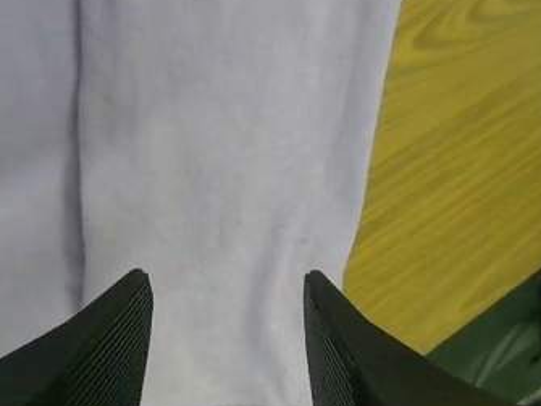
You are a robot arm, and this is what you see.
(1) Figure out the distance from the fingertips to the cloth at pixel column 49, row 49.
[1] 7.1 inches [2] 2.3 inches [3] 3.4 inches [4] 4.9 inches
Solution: 3
